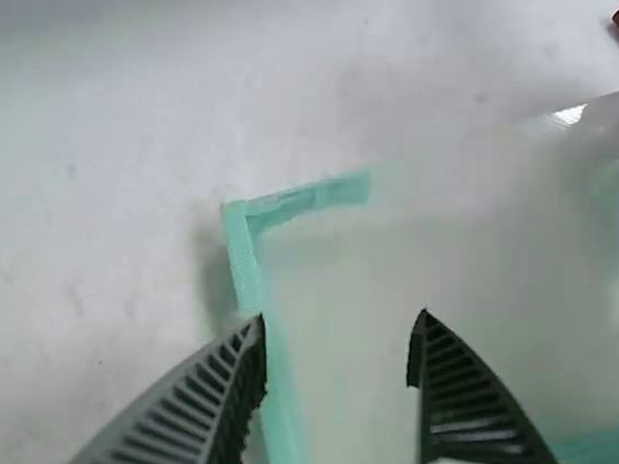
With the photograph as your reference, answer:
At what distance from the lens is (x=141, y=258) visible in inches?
8.91

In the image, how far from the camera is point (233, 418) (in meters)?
0.10

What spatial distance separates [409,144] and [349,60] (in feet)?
0.20

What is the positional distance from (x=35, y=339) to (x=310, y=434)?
0.13 meters

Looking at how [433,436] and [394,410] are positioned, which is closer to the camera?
[433,436]

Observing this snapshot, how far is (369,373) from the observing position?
0.21 m

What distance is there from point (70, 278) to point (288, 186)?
109 mm

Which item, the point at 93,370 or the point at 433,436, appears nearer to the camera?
the point at 433,436

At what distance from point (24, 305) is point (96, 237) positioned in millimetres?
42

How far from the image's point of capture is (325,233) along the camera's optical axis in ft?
0.73

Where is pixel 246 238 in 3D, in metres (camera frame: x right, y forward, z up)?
(-0.029, 0.228, -0.003)

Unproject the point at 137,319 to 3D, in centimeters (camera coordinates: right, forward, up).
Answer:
(-7.6, 21.9, -3.9)

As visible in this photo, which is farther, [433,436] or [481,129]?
[481,129]

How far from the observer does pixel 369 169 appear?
0.797 feet

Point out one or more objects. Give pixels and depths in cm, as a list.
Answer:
- pouch (475, 265): 20.6 cm

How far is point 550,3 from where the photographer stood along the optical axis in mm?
279

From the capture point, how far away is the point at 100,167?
248 millimetres

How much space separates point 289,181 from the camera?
242 mm
